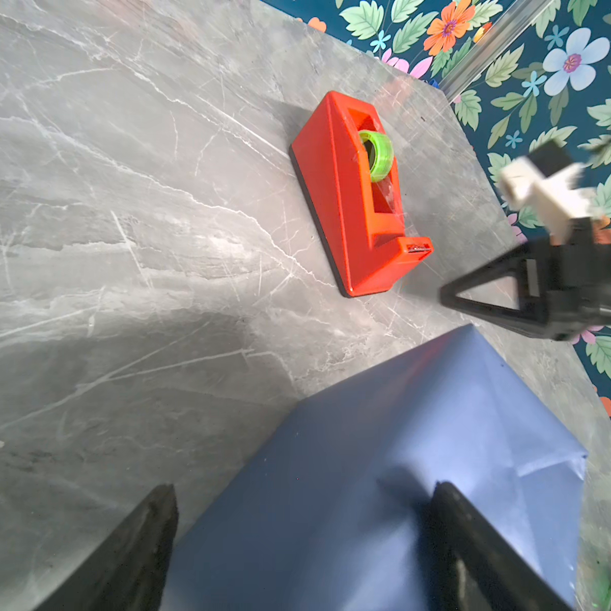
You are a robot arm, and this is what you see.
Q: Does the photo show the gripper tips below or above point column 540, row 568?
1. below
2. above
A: 2.
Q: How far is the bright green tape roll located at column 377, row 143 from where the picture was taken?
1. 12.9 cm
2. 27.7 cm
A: 2.
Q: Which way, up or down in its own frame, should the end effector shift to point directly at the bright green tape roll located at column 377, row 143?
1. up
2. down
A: 1.
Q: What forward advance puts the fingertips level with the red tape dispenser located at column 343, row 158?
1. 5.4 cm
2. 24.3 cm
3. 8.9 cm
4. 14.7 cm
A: 2.
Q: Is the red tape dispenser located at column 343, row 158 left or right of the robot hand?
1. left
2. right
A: 2.
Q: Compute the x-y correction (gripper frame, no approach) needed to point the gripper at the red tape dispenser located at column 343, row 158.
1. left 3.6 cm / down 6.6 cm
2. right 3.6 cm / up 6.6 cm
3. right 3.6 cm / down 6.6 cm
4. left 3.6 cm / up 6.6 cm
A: 2.
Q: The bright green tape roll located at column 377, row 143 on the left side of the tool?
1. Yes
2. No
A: 2.
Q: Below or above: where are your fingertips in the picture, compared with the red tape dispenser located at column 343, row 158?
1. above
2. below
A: 2.
